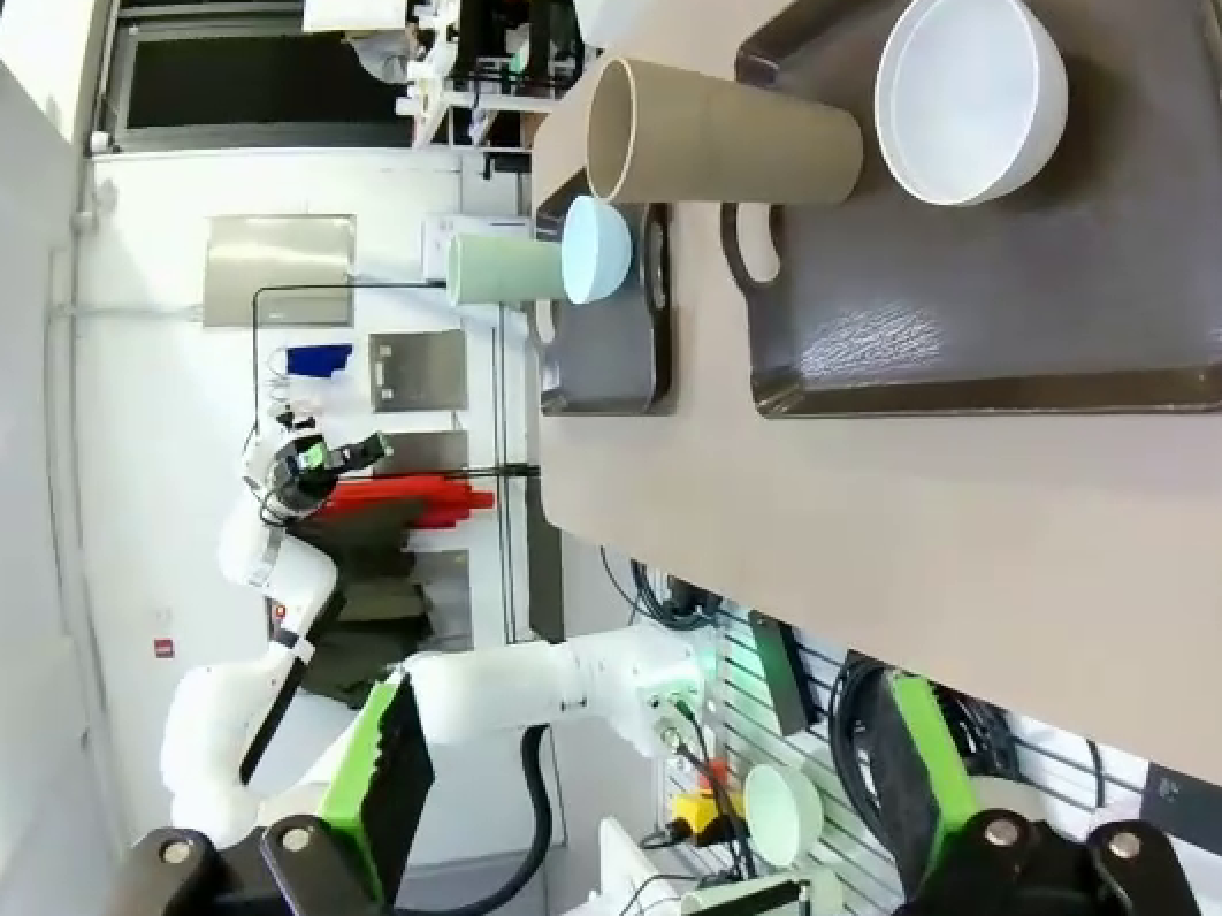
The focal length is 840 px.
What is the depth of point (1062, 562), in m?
0.378
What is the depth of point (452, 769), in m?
4.231
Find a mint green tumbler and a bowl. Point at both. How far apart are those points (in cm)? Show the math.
Mint green tumbler: at (491, 268), depth: about 92.2 cm
Bowl: at (972, 77), depth: about 37.7 cm
Difference across the image: about 33.3 cm
Depth difference = 92.2 - 37.7 = 54.5 cm
Total distance = sqrt(difference across the image^2 + depth difference^2) = sqrt(33.3^2 + 54.5^2) = 63.9 cm
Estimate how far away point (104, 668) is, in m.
3.768
